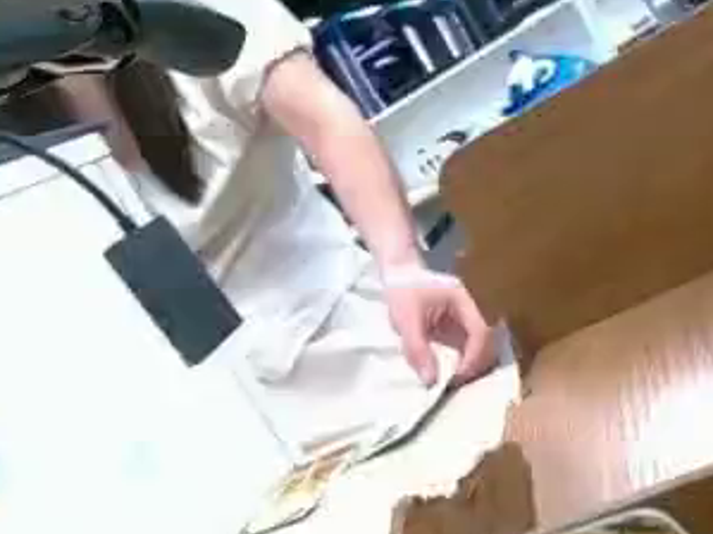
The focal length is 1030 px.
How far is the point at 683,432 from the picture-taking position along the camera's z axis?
221 millimetres

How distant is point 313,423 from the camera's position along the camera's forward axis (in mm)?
897

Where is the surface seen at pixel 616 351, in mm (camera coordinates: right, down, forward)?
(68, 22, 264)

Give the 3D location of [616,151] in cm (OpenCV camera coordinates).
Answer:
(6.6, -2.9, 26.4)

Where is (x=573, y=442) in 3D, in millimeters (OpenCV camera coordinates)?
(53, 43, 245)

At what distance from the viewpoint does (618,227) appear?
0.885ft

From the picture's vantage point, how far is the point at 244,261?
0.95 meters

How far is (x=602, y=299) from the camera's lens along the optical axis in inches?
10.93

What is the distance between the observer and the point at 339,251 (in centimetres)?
97.8

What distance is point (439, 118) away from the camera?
3.50 meters

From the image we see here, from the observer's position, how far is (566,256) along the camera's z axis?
0.906ft

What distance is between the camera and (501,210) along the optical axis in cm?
27.8
